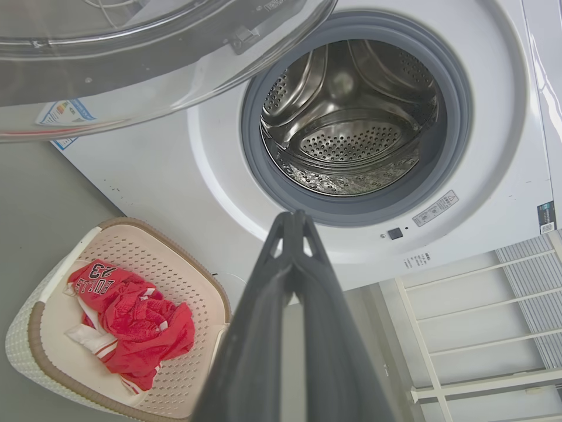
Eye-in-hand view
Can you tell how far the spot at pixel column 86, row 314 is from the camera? approx. 46.8cm
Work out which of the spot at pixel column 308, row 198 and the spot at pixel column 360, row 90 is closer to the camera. the spot at pixel column 308, row 198
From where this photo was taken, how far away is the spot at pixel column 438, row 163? approx. 43.9cm
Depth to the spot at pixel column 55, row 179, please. approx. 53.0cm
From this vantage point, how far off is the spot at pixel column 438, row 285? approx. 177.3cm
